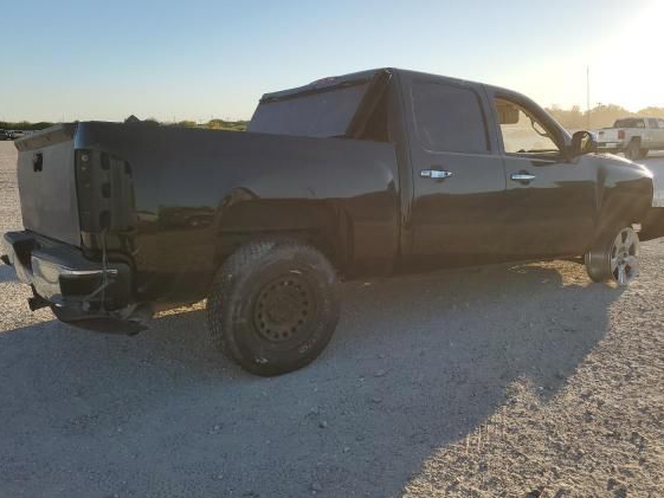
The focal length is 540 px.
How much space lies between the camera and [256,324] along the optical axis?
3.23 m

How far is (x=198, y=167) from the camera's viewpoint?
292 cm

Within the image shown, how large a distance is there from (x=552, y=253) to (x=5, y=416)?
4.27 meters

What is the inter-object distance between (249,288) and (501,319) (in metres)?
2.16

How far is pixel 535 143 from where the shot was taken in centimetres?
486

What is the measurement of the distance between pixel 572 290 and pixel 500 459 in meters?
3.15

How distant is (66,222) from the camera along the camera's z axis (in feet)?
9.94

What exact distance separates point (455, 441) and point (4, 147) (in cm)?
4121

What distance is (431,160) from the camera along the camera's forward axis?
3.89 metres

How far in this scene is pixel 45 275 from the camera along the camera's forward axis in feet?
9.67

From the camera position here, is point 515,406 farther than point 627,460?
Yes

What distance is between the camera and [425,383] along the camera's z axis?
3215 millimetres

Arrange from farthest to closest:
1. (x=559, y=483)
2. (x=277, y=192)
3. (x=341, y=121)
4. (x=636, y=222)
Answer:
(x=636, y=222)
(x=341, y=121)
(x=277, y=192)
(x=559, y=483)

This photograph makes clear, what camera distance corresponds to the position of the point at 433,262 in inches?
159

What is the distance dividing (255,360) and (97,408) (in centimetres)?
89

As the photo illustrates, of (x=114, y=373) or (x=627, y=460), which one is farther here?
(x=114, y=373)

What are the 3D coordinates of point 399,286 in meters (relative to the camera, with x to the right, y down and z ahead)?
(0.67, 0.37, 5.37)

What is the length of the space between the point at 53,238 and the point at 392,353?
2269 millimetres

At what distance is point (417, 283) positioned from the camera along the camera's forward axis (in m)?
5.46

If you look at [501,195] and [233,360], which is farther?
[501,195]

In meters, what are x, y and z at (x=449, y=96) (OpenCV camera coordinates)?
(0.91, -1.19, 4.23)

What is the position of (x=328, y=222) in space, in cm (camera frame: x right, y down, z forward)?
(-2, -17, 362)

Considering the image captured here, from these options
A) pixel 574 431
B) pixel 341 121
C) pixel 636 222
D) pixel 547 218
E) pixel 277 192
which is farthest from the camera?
pixel 636 222
